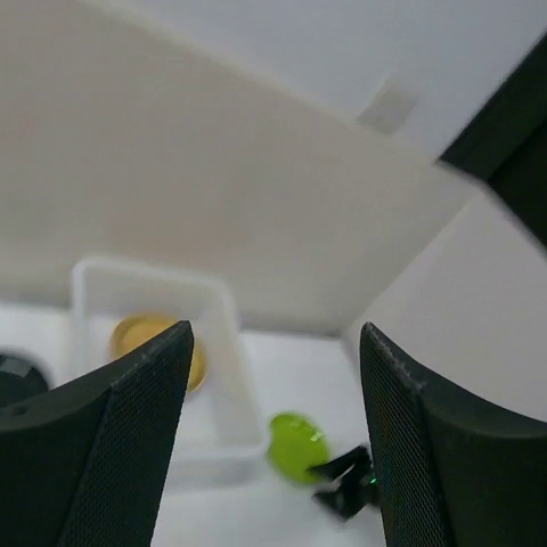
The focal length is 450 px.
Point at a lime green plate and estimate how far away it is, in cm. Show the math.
Pixel: (298, 447)
Endpoints: (296, 482), (302, 415)
Apparent size = √((302 − 296)² + (482 − 415)²) = 67 px
Real size ≈ 13.8 cm
Depth = focal length × real size ÷ apparent size = 450 × 13.8 ÷ 67 = 92.7 cm
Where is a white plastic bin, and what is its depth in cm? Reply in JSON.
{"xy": [221, 435], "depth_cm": 82.1}
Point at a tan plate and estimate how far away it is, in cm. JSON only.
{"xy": [136, 329], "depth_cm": 84.3}
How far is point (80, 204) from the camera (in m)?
0.728
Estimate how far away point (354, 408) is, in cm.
106.8
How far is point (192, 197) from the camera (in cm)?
78.6
